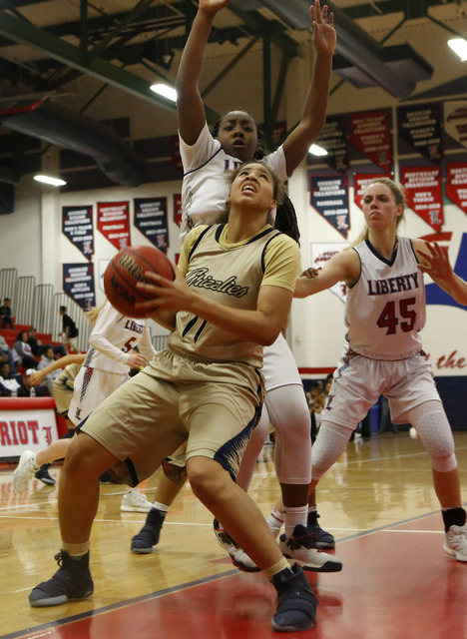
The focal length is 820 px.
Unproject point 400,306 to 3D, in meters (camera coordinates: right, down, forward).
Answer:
(0.85, -0.07, 4.18)

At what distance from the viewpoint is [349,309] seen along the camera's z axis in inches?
169

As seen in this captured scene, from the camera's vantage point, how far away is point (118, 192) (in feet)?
71.8

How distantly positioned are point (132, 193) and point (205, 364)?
19.1 metres

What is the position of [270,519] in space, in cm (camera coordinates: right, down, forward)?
(19, 99, 409)

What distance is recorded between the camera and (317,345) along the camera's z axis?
19.4 meters

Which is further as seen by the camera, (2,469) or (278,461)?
(2,469)

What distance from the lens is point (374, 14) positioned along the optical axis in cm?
1789

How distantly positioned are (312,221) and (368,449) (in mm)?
8050

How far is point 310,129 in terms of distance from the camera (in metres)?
3.80

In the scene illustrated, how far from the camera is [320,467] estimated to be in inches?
160

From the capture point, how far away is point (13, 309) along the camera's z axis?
2255cm

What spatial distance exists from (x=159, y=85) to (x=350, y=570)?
12.4 meters

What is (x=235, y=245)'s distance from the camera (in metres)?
3.24

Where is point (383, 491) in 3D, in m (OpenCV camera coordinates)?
(1.22, 1.40, 6.69)

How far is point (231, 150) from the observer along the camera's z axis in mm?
3738

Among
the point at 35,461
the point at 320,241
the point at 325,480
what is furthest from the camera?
the point at 320,241

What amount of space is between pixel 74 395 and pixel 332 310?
505 inches

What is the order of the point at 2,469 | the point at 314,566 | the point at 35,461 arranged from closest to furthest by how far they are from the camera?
1. the point at 314,566
2. the point at 35,461
3. the point at 2,469

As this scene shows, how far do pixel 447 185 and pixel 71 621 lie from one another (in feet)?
56.1

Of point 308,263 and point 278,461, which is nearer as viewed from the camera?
point 278,461

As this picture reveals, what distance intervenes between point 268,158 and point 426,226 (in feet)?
51.1

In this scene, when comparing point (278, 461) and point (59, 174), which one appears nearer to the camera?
point (278, 461)
